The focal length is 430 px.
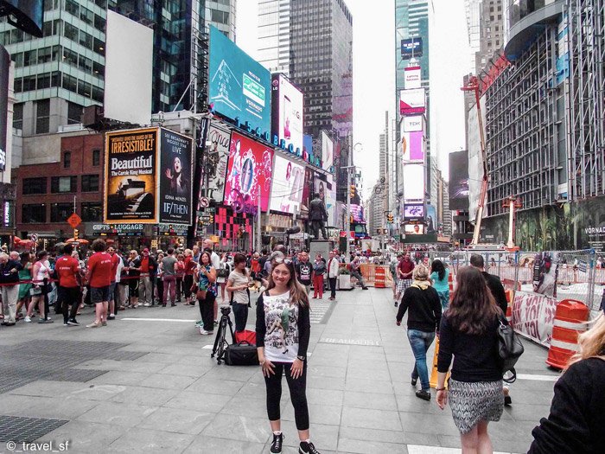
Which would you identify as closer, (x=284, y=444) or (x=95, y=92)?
(x=284, y=444)

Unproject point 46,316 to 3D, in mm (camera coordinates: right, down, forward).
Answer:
(-6667, 2316, 11242)

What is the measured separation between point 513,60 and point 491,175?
70.2 ft

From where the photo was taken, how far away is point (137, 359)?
748 cm

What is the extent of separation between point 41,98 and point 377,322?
2182 inches

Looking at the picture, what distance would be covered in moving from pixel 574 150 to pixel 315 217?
2646cm

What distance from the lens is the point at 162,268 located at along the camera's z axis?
1530 centimetres

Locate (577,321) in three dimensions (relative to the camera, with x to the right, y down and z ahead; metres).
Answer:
(4.67, 1.60, 7.32)

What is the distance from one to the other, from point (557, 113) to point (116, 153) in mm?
47033

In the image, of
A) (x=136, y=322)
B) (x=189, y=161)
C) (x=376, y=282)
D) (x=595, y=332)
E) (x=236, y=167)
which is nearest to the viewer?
(x=595, y=332)

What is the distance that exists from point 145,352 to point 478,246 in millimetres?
34036

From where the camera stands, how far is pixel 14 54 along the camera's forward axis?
54.8 meters

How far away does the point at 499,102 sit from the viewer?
72375mm

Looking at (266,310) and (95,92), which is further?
(95,92)

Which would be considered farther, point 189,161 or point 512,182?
point 512,182

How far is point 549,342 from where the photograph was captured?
9.01 meters

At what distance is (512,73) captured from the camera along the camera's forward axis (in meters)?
65.2

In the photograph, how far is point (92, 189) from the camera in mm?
44406

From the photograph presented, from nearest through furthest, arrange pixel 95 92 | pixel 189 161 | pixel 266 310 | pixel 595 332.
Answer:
pixel 595 332
pixel 266 310
pixel 189 161
pixel 95 92

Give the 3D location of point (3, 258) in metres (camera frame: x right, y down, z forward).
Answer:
(-7.48, 0.80, 10.79)

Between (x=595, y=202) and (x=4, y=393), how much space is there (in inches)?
1479

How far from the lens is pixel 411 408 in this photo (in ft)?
18.0

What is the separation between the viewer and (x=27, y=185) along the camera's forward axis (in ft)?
155
